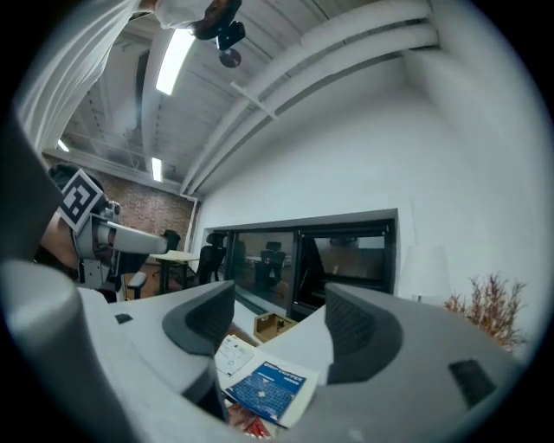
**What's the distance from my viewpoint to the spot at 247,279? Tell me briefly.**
6 ft or so.

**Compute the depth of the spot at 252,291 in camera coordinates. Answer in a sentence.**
The camera is 6 ft from the spot at 252,291.

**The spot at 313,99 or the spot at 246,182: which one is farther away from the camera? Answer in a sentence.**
The spot at 246,182 sits farther back.

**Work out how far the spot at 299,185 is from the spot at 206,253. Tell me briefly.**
About 4 ft, straight-line.

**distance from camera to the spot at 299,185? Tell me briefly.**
Somewhere near 4 ft.

